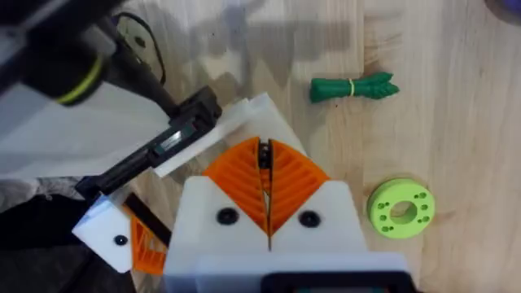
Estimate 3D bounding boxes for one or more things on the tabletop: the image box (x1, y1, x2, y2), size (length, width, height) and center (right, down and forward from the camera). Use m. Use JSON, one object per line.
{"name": "green toy asparagus bundle", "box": [310, 72, 400, 103], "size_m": [0.098, 0.029, 0.031], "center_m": [0.108, -0.071, 0.353]}
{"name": "lime green plastic disc", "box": [367, 178, 435, 238], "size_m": [0.090, 0.085, 0.021], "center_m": [0.193, 0.083, 0.415]}

